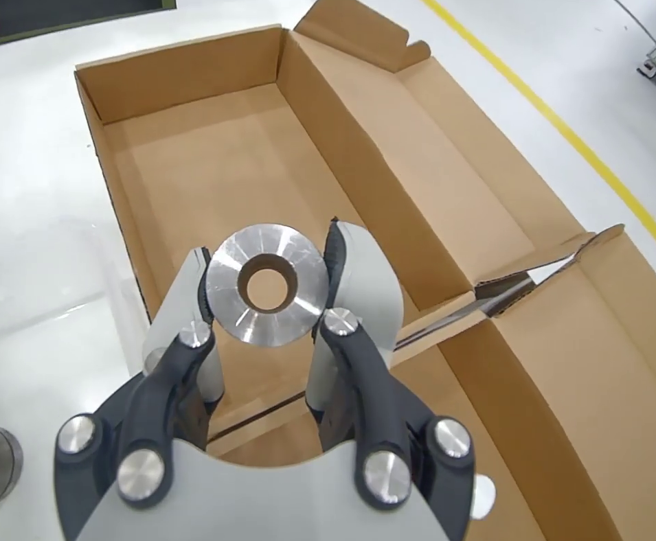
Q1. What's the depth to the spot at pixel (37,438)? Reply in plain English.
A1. The distance from the camera to the spot at pixel (37,438) is 20.3cm.

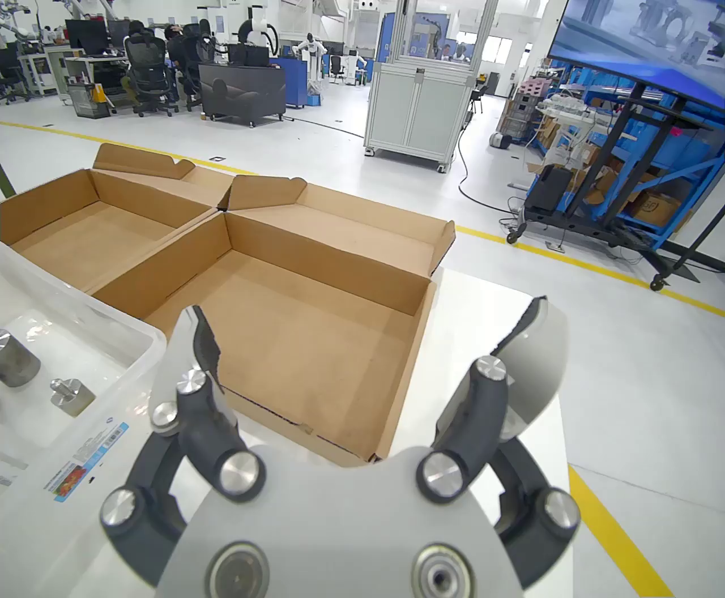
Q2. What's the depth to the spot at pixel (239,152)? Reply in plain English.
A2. The distance from the camera to the spot at pixel (239,152) is 266.1cm.

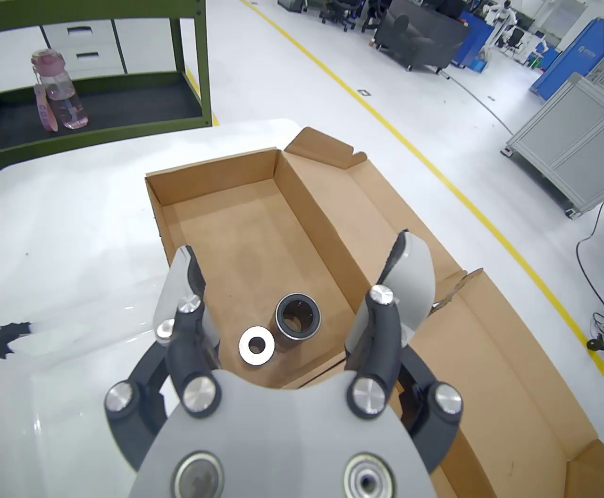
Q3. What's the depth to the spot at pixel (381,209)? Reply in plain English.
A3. The distance from the camera to the spot at pixel (381,209) is 47.7cm.

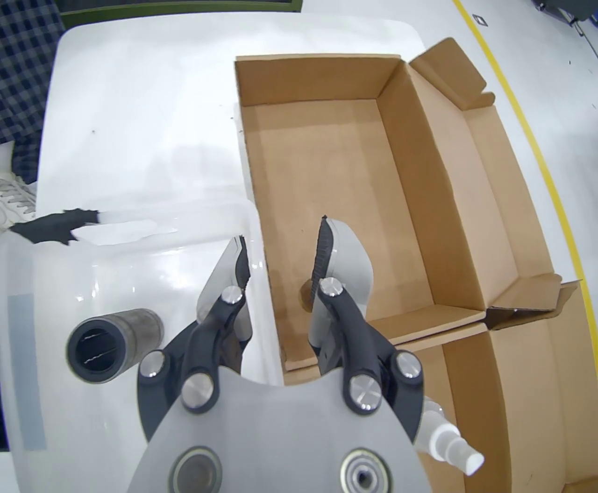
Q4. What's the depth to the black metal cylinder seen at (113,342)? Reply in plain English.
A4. The distance from the camera to the black metal cylinder seen at (113,342) is 18.9cm.

